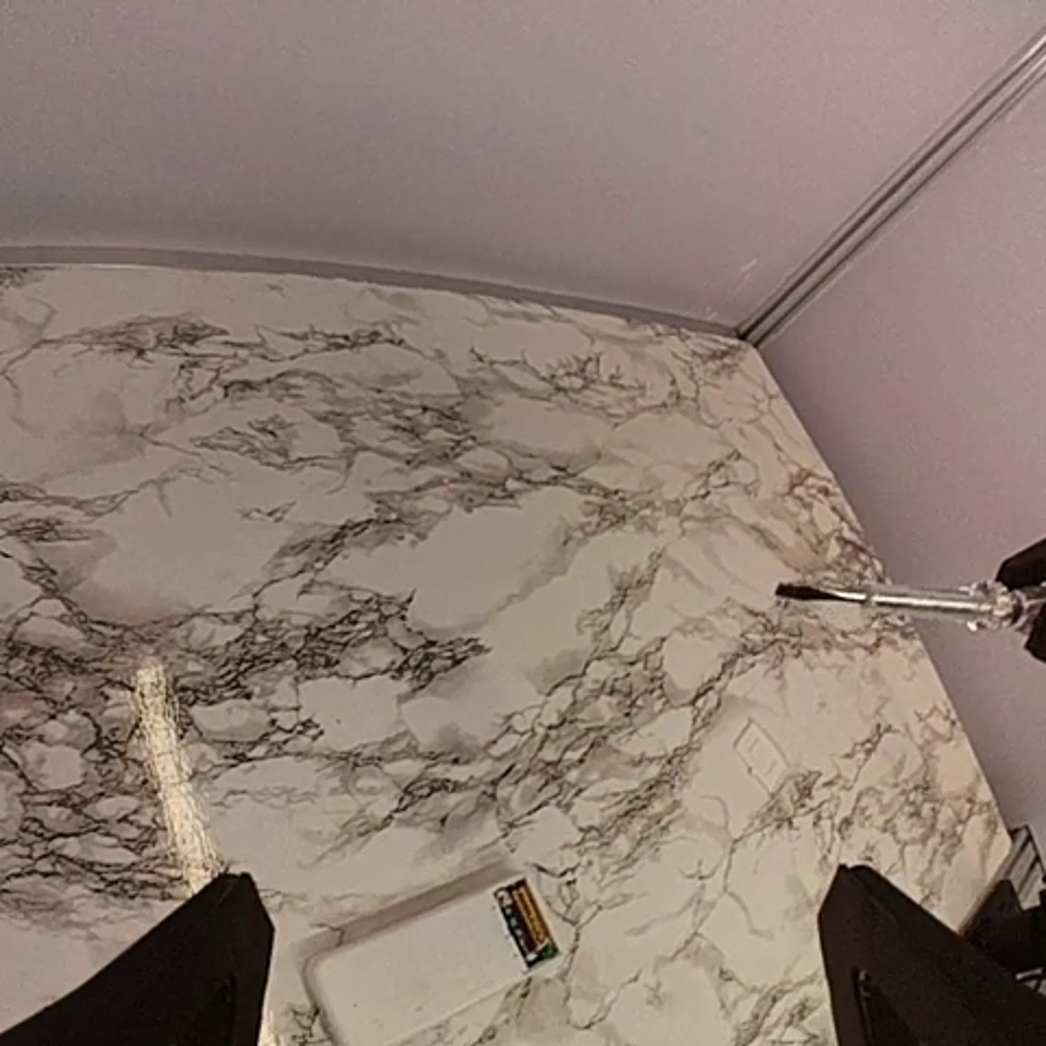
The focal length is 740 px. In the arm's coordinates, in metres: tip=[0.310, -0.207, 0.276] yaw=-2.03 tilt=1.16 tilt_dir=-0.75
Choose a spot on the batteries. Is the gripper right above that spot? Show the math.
Batteries: at (524, 922)
Spot straight below the gripper: (232, 968)
Offset right in the picture ~ 0.144 m
Offset up in the picture ~ 0.038 m
Picture right, in the arm's axes = (cos(yaw), sin(yaw)) = (cos(-2.03), sin(-2.03)) = (-0.443, -0.896)
Picture up, in the arm's axes = (-sin(yaw), cos(yaw)) = (0.896, -0.443)
Move = offset right * picture right + offset up * picture up = 0.144 * (-0.443, -0.896) + 0.038 * (0.896, -0.443) = (-0.030, -0.146) m
Goal = tip + move = (0.310, -0.207) + (-0.030, -0.146) = (0.280, -0.353) m
Length of the move = sqrt((-0.030)**2 + (-0.146)**2) = 0.149 m
Lined up (within 0.02 m)? 0.149 >= 0.02, so no
